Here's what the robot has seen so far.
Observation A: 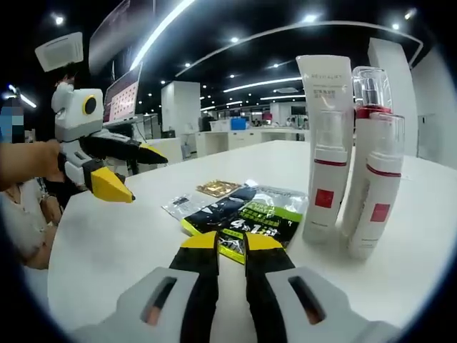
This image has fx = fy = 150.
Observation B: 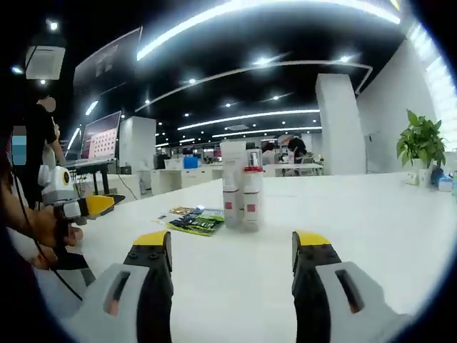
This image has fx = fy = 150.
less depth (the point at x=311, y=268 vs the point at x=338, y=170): The point at x=311, y=268
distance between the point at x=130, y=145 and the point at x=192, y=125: 2.21 m
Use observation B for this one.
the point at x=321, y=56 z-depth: 1.83 m
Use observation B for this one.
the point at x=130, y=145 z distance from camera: 3.88 m
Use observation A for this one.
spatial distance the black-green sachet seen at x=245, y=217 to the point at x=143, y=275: 0.13 m
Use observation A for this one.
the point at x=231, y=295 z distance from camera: 0.09 m
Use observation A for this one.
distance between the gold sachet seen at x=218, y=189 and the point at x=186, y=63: 4.26 m
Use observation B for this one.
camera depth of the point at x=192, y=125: 5.01 m
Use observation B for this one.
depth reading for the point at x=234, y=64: 2.52 m
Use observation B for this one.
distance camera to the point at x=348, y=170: 2.03 m
